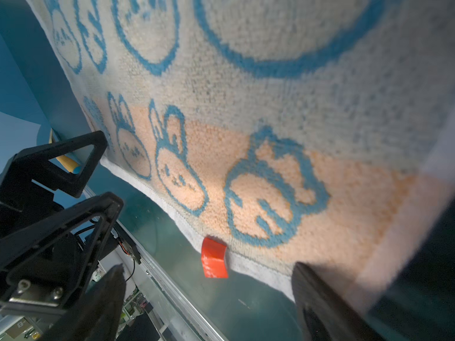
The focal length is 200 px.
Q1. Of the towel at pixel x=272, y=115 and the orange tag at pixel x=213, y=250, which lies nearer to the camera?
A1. the towel

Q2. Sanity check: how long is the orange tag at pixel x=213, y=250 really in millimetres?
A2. approx. 26 mm

